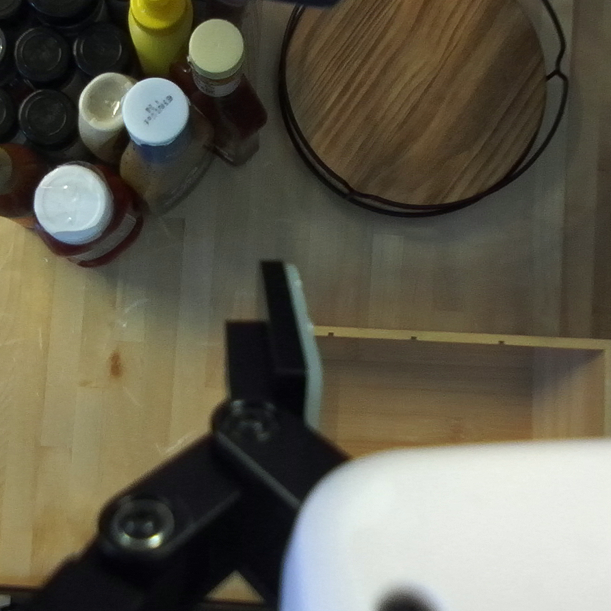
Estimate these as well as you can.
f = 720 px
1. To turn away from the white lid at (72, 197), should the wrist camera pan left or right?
right
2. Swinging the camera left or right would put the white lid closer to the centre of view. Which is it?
left
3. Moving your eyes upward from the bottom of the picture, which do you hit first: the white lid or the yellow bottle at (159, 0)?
the white lid
